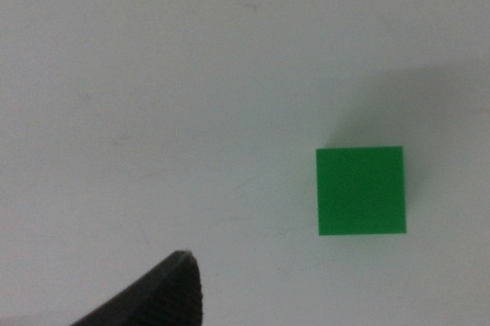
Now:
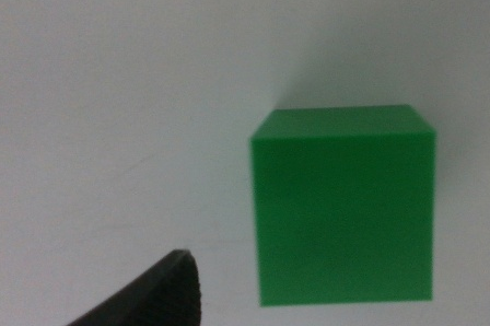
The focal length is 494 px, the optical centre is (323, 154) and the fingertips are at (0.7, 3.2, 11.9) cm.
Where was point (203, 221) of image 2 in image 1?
[280, 216]
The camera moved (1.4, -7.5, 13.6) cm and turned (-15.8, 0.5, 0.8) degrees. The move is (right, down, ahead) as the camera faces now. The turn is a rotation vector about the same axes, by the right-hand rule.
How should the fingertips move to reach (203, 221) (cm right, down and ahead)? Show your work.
Same point in image 1: (280, 216)
Lens distortion: small
Corrected for the turn = (280, 216) rotated by (15.8, -0.5, -0.8) degrees = (275, 80)
Parallax in y = 80 - 221 = -141 px
Pixels from centre = 80 - 154 = -74 px
Depth = (focal length × move down - pixels from centre × move ahead) / parallax = (494 × (-7.5) - (-74) × 13.6) / (-141) = (-3705 - (-1006.4)) / (-141) = -2698.6 / (-141) = 19.1 cm
Right of the camera = (x - centre x) × depth / focal length = (203 - 323) × 19.1 / 494 = -4.6 cm
Down from the camera = (y - centre y) × depth / focal length = (221 - 154) × 19.1 / 494 = 2.6 cm
From the fingertips = (right, down, depth) - fingertips = (-4.6, 2.6, 19.1) - (0.7, 3.2, 11.9) = (-5.3, -0.6, 7.2) cm
Between the fingers? no
